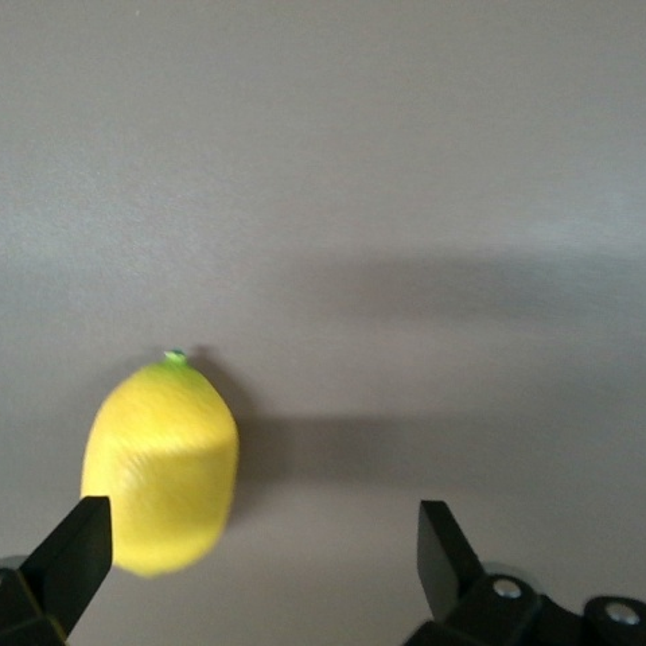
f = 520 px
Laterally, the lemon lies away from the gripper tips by 42 mm left.
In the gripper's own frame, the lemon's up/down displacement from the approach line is 12 mm up.
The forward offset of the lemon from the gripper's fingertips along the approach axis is 35 mm.
